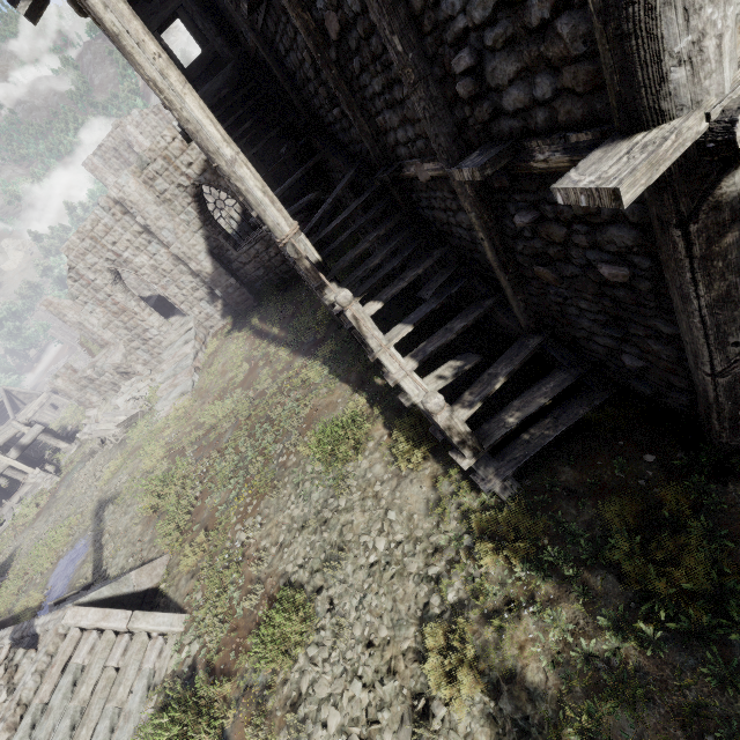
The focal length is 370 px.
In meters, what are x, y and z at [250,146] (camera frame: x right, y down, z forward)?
(-3.09, -5.77, 9.55)

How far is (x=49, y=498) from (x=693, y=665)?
2647 centimetres

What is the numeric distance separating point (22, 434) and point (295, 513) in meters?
46.1

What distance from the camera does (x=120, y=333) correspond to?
20.8m

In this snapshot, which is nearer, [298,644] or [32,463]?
[298,644]

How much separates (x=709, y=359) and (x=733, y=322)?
17.9 inches

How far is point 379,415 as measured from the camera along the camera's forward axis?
26.6ft

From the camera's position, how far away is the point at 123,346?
21969 millimetres

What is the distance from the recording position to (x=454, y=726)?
13.1 ft

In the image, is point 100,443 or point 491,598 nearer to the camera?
point 491,598

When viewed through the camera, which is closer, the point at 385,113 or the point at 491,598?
the point at 491,598

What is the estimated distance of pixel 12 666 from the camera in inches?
270

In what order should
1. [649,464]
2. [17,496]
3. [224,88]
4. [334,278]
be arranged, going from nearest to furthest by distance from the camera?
1. [649,464]
2. [334,278]
3. [224,88]
4. [17,496]

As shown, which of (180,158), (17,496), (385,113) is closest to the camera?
(385,113)

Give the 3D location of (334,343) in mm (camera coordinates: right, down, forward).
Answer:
(-1107, -817, 11617)

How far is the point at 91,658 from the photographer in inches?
276

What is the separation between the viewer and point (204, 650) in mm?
6766

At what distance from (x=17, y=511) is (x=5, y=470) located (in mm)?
2547

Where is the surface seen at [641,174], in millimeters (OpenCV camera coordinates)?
(1473, -1065, 2010)

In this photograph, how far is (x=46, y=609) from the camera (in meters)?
11.6

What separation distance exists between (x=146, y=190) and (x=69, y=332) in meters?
79.4

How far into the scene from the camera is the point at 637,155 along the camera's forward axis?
2.07 meters

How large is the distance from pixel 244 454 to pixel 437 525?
6598 mm
